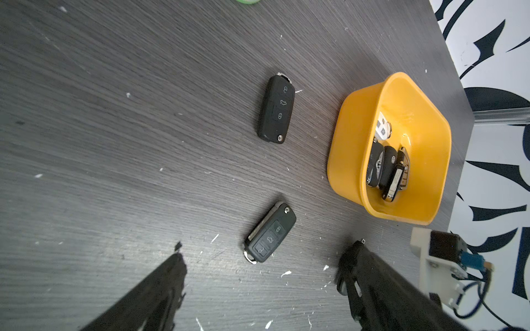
Input: Suppose a camera move to centre the yellow storage box at 420,125 is too large. Which side of centre will the yellow storage box at 420,125 end up on, right or left?
Output: left
Input: Compared with the left side of the image, does the right side show more or less of the yellow storage box at 420,125?
Output: more
